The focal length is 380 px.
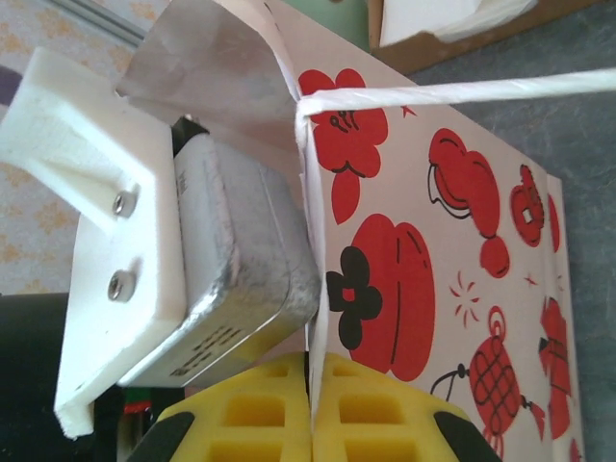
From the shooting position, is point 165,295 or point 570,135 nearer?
point 165,295

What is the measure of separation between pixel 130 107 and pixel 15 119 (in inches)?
0.81

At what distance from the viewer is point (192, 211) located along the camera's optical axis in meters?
0.07

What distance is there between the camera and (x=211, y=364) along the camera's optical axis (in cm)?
8.0

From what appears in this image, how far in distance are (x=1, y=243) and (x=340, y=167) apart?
0.73 meters

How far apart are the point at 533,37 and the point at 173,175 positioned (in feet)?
1.20

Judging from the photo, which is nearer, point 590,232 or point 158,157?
point 158,157

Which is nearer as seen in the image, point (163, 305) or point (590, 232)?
point (163, 305)

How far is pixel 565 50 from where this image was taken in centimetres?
30.5

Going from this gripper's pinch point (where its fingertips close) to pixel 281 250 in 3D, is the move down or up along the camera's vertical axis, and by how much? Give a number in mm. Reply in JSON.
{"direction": "up", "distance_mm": 31}

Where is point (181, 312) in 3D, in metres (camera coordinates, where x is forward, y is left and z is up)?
(0.065, 0.023, -0.015)

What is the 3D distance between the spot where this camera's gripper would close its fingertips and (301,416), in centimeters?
3.1

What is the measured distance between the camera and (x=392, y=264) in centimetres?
14.0

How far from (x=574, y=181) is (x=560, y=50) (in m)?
0.11

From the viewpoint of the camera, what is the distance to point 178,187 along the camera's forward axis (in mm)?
75

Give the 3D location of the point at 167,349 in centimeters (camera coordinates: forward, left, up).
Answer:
(7.0, 2.7, -2.3)

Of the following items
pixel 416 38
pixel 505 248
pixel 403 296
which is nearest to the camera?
pixel 403 296

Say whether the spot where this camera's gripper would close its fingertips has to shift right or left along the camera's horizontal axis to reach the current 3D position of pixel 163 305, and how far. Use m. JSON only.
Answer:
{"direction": "left", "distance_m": 0.025}

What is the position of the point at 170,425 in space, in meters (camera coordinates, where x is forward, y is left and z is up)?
(0.060, 0.023, -0.032)

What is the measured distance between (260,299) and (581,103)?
1.083 ft

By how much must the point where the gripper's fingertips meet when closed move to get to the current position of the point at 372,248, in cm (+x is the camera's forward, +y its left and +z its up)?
(4.0, -2.1, 2.8)

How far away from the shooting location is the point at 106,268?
0.08 meters

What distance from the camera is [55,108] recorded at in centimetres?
7.2

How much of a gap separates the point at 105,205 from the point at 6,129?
22 millimetres

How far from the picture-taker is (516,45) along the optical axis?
332mm

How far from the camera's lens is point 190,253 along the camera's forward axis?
2.65 inches

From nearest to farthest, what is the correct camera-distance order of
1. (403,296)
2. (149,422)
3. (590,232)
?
(149,422)
(403,296)
(590,232)
